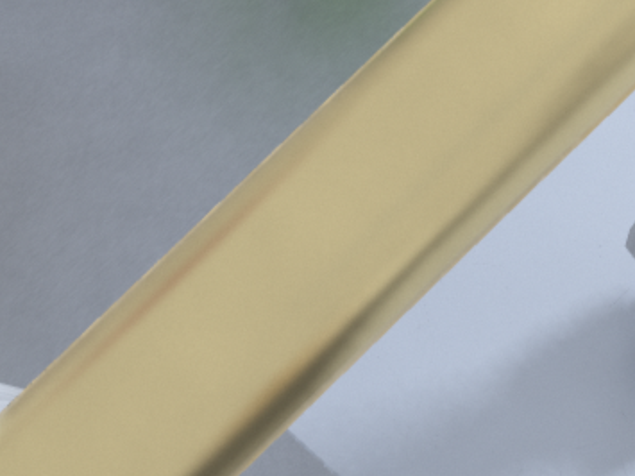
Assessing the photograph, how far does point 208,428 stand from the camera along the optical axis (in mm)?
356

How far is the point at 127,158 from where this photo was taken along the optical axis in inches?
76.71

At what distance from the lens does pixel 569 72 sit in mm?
349

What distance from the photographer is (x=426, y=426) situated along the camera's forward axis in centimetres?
85.2

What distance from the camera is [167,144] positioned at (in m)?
1.940

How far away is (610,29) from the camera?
0.348 m

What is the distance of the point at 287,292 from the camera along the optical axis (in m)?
0.351

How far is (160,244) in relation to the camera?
186.7 cm
